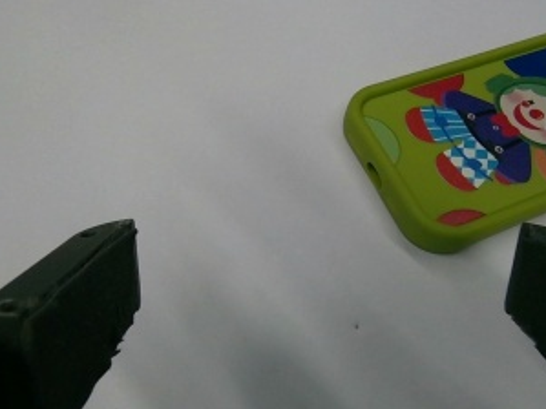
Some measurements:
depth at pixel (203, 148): 0.167 metres.
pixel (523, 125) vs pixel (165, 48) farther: Pixel (165, 48).
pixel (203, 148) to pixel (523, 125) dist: 0.130 metres.
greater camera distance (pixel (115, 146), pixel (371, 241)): Pixel (115, 146).
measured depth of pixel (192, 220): 0.151 metres.
